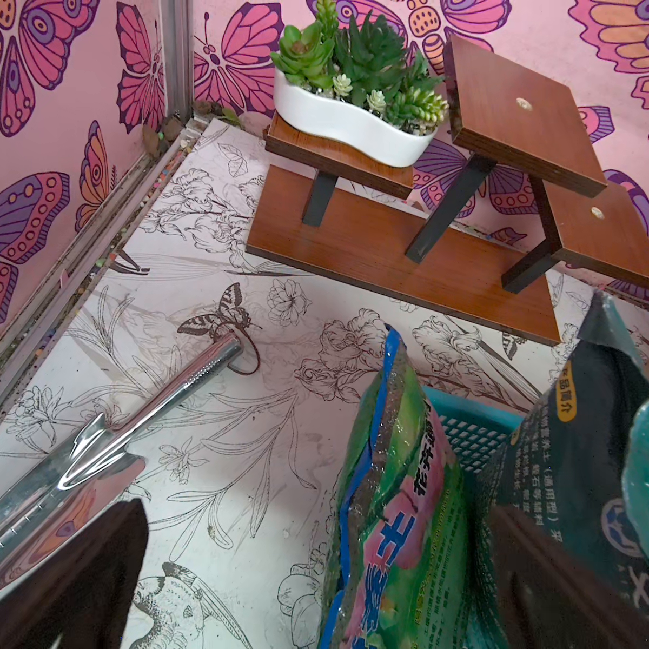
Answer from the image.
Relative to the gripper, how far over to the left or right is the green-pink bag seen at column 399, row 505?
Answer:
4.4 centimeters right.
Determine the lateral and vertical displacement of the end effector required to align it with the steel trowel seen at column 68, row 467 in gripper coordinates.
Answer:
20.3 centimeters left, 14.7 centimeters down.
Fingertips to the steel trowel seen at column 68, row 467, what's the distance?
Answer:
Around 29.2 centimeters.
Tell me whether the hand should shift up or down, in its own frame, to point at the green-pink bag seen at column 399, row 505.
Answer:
Down.
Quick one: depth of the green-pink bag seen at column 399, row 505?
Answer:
Around 19.8 centimeters.
